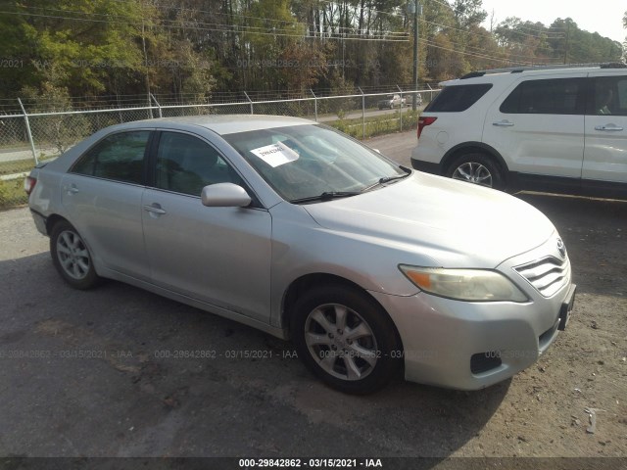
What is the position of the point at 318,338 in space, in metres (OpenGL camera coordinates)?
(0.03, -0.62, -2.75)

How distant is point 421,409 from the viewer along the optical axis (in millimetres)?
2621

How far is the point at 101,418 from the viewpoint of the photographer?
2605mm

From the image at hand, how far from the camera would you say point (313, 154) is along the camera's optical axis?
3.44 metres

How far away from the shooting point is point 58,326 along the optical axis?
368 cm

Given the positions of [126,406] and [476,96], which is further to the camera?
[476,96]

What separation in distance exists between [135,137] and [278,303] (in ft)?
6.35

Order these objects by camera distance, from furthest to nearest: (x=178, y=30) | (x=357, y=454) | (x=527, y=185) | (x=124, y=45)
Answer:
(x=178, y=30)
(x=124, y=45)
(x=527, y=185)
(x=357, y=454)

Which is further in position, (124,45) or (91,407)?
(124,45)

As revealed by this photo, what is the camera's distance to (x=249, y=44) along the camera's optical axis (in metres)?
43.4

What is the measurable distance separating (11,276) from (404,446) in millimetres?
4316

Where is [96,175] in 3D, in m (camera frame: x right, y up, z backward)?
(-1.86, 0.51, -3.97)

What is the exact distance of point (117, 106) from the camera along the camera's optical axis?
2898 cm

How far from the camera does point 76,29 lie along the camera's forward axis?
29031 mm

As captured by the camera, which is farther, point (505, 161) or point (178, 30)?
point (178, 30)

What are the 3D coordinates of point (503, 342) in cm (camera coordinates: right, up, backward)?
(97, -55, -237)

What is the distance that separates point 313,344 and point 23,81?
32204mm

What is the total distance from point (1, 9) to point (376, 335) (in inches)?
1307

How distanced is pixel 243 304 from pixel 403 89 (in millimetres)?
52387

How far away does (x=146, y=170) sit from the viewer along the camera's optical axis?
3.57m

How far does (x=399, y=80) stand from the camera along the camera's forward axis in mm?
54969

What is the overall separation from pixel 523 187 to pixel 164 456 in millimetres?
5583

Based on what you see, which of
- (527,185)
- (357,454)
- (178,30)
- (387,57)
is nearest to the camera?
(357,454)
